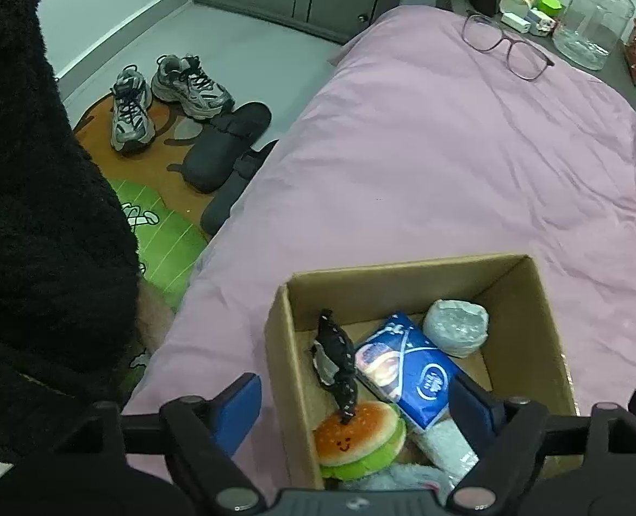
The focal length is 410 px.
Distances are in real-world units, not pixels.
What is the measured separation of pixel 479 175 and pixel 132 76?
2.848ft

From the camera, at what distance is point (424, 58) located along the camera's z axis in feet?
1.442

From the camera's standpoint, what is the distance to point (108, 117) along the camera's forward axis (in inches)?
37.47

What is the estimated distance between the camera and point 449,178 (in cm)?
36.7

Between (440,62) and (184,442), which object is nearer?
(184,442)

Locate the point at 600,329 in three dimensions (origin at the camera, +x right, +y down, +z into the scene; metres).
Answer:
(0.265, 0.064, 0.310)

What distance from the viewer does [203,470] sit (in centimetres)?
6.7

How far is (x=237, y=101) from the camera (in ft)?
3.369

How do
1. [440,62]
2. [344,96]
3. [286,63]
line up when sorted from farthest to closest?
1. [286,63]
2. [440,62]
3. [344,96]

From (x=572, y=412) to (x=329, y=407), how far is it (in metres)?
0.158

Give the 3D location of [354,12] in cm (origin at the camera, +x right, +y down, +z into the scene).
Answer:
(9.6, -77.1, 109.8)

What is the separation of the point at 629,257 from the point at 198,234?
0.766m

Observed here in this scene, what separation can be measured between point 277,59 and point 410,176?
96.4 centimetres

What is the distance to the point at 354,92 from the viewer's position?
0.406m

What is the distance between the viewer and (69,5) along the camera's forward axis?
81.3cm

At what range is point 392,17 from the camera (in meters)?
0.496

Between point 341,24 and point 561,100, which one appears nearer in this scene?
point 561,100

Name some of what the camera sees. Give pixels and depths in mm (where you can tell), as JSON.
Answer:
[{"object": "blue tissue pack", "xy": [410, 373], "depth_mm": 253}, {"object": "white wrapped roll", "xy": [456, 327], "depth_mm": 253}, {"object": "black toy", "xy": [336, 357], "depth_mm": 233}, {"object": "clear jug", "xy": [594, 14]}, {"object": "open cardboard box", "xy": [540, 302], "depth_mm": 218}, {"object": "burger plush", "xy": [355, 438], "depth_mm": 215}]
